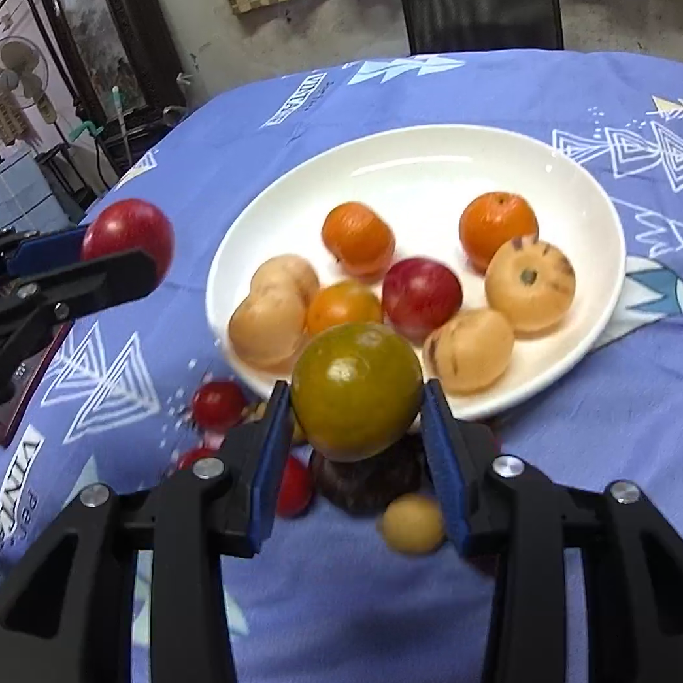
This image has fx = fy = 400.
> Measure the width of the yellow-green fruit at pixel x=359, y=375 from the image. Roughly is fine. Answer in a sentence.
From the image, the width of the yellow-green fruit at pixel x=359, y=375 is estimated at 4 cm.
> quick check: the yellow-green fruit at pixel x=359, y=375 or the pale speckled fruit at pixel x=410, y=525 closer to cam? Answer in a sentence.
The yellow-green fruit at pixel x=359, y=375 and the pale speckled fruit at pixel x=410, y=525 differ in depth, and the closer of them is the yellow-green fruit.
> What's the depth of the white plate at pixel x=421, y=174 in this frame? Roughly is fine. Answer in a sentence.
In this image, the depth of the white plate at pixel x=421, y=174 is roughly 31 cm.
